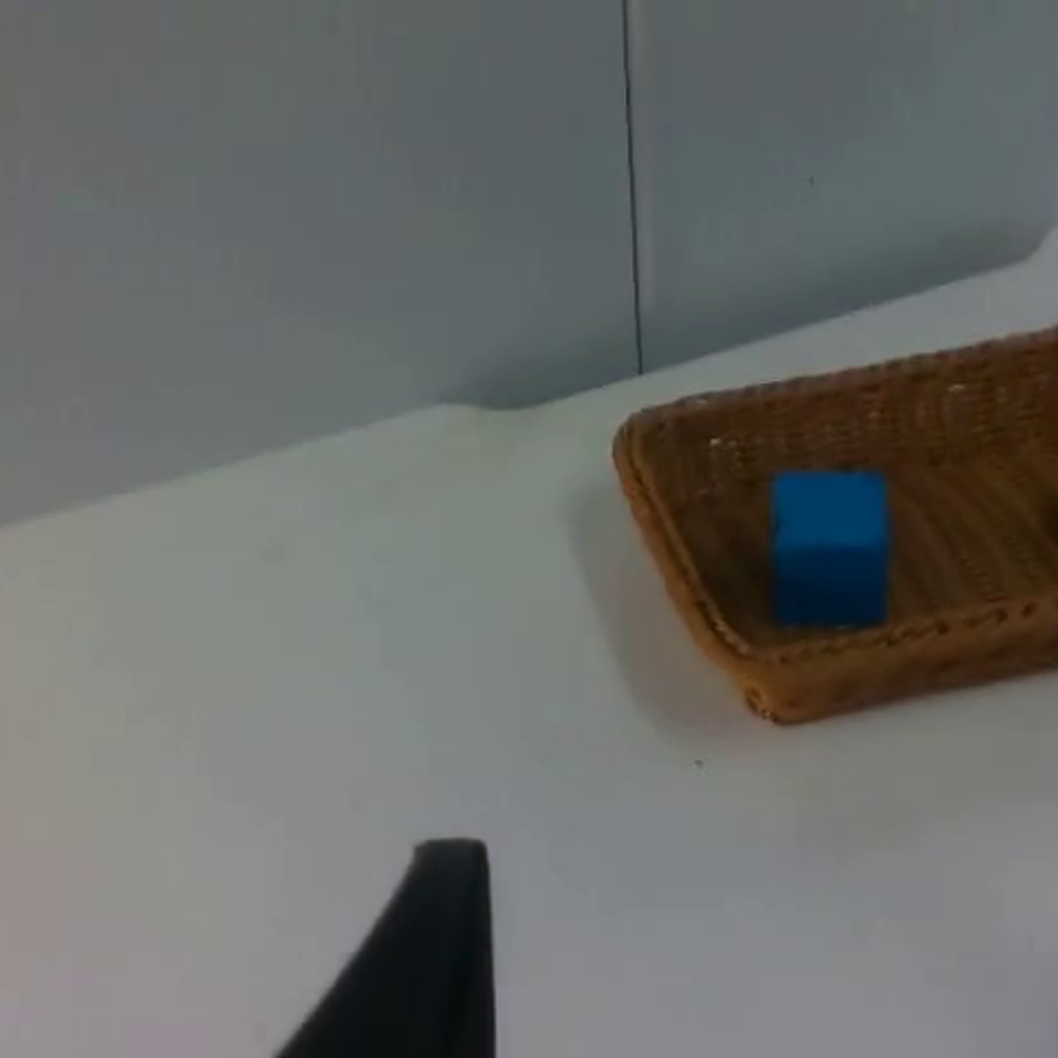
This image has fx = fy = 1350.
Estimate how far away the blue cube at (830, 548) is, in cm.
56.5
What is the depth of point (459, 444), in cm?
77.9
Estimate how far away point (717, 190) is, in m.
0.787
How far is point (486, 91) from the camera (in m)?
0.700
